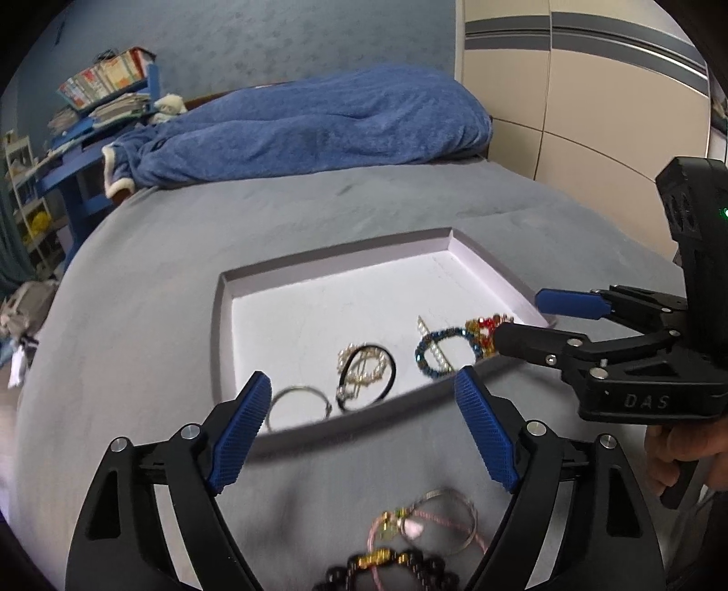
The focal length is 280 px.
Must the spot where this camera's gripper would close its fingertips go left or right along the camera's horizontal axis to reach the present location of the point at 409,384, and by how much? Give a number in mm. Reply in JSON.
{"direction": "right", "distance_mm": 36}

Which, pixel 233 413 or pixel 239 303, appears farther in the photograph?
pixel 239 303

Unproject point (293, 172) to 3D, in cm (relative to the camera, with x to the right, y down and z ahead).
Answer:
(-21.8, -39.4, 78.4)

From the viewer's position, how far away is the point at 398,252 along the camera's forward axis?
0.34 meters

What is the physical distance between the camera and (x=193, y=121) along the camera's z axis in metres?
0.81

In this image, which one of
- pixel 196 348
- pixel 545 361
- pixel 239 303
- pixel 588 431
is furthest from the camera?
pixel 239 303

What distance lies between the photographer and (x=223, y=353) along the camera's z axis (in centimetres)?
20.9

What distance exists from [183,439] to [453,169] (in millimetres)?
910

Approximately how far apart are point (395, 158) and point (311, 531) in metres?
0.94

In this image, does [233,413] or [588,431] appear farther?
[588,431]

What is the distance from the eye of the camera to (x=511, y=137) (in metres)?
1.27

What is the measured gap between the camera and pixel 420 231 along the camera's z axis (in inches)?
13.28

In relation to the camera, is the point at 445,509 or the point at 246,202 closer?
the point at 445,509

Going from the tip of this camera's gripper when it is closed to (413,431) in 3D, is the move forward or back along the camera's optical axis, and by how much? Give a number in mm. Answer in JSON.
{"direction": "forward", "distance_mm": 52}

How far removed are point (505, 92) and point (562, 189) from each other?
2.251ft

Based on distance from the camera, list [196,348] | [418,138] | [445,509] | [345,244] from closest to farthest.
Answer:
[445,509] → [196,348] → [345,244] → [418,138]

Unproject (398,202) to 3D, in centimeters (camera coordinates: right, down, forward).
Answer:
(6.8, -19.4, 52.7)

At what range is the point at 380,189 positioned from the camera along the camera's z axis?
58.4 cm

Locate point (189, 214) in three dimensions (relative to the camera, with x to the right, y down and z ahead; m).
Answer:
(-0.392, -0.193, 0.519)

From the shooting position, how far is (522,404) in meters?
0.19

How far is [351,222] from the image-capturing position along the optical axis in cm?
45.2

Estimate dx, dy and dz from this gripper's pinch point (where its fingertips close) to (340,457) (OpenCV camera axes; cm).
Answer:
(-1.6, 7.2, 3.7)

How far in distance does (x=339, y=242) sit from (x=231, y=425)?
0.34 metres

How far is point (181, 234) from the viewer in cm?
43.7

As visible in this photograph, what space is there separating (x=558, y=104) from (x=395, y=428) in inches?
62.01

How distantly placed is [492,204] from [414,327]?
0.44 meters

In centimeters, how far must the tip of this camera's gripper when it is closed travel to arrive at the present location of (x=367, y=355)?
10.4
